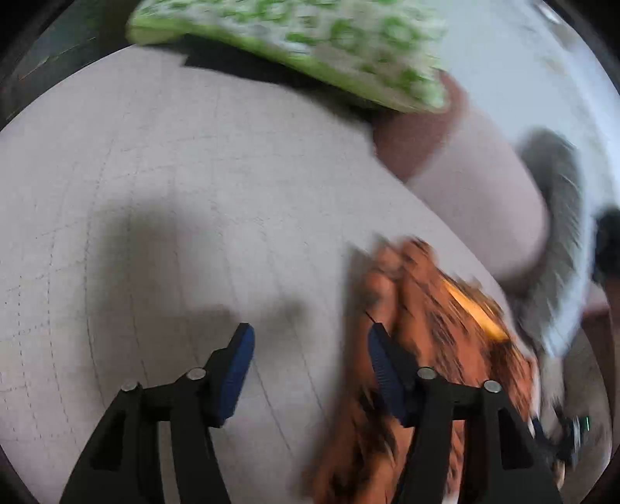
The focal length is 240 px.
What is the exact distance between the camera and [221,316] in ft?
0.440

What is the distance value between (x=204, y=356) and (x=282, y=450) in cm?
7.7

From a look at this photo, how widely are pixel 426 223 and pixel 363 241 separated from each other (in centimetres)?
15.3

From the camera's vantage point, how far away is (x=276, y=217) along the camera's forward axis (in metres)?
0.184

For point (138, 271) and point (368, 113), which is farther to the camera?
point (368, 113)

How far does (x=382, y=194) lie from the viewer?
0.908ft

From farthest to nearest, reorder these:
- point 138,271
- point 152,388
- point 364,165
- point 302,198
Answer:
point 364,165 > point 302,198 > point 138,271 > point 152,388

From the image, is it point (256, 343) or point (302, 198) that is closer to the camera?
point (256, 343)

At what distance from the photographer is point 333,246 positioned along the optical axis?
0.659 ft

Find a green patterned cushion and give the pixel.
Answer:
[302,42]

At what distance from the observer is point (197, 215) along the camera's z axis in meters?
0.151

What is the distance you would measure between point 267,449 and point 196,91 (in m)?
0.346

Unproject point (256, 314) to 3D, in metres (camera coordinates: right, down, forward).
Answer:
(-0.034, 0.031, 0.146)

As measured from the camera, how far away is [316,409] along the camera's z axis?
137 millimetres

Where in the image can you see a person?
(608,248)

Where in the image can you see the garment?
(438, 349)

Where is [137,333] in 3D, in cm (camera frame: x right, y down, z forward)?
(-9.7, 3.8, 10.5)

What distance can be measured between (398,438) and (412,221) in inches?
10.12

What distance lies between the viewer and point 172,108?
0.582ft

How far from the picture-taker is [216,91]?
214 millimetres
